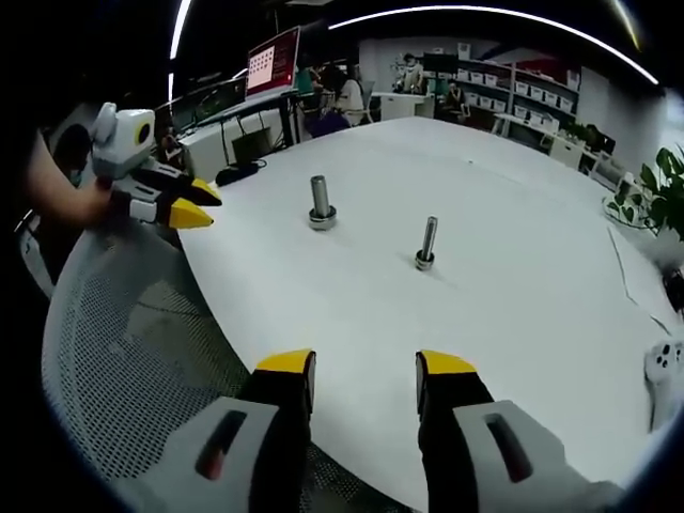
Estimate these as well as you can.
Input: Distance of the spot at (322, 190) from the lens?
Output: That's 0.264 meters.
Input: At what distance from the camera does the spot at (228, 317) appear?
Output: Approximately 0.200 meters.
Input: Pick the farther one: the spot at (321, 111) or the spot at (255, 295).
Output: It's the spot at (321, 111).
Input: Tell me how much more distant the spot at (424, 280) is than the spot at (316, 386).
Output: Depth difference is 0.073 meters.
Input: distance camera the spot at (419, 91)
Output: It's 3.758 meters away.
